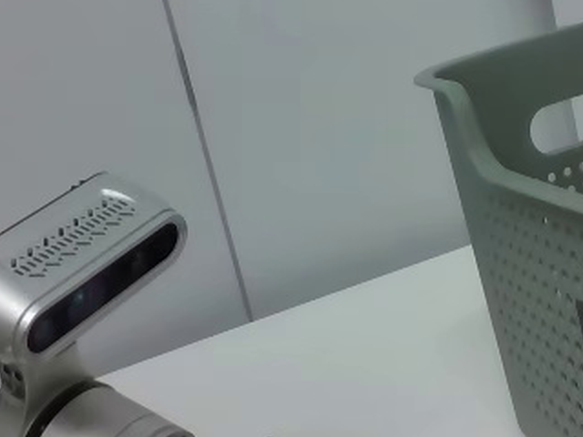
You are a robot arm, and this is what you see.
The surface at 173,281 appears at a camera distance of 34.9 inches.
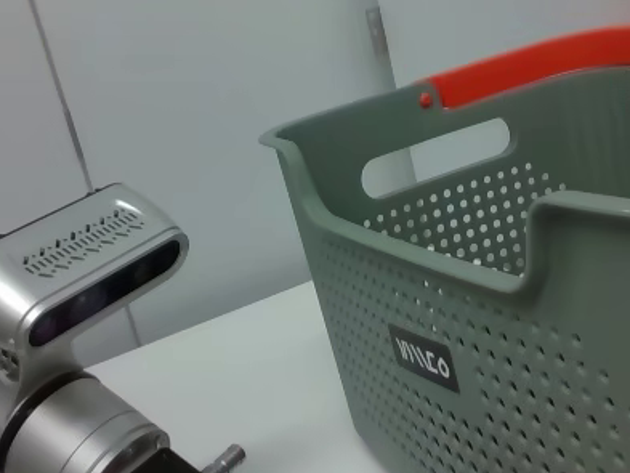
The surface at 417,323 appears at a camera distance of 17.1 inches.
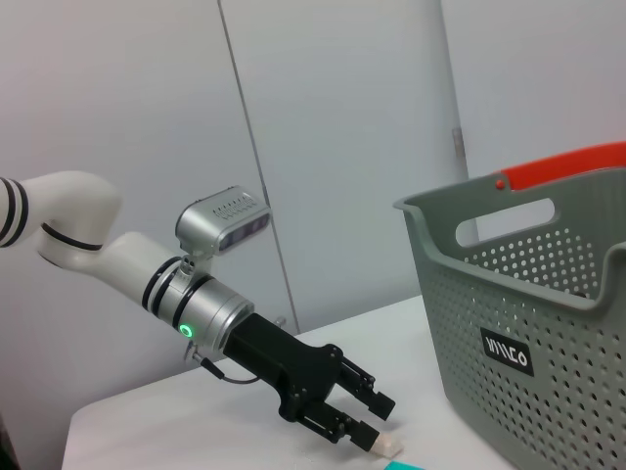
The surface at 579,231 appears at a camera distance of 23.7 inches.
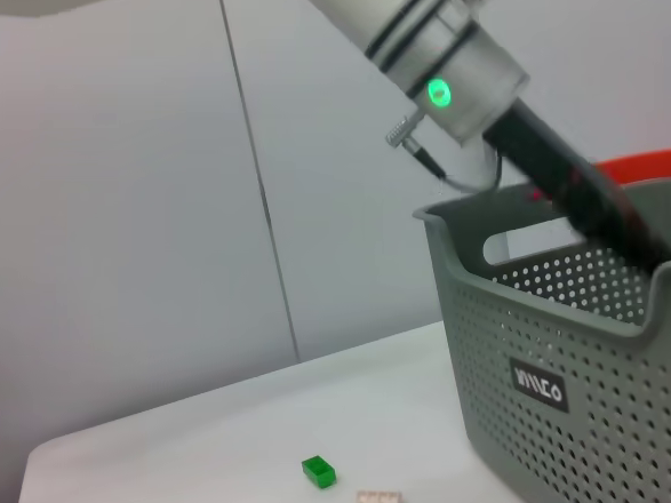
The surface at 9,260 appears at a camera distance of 30.5 inches.
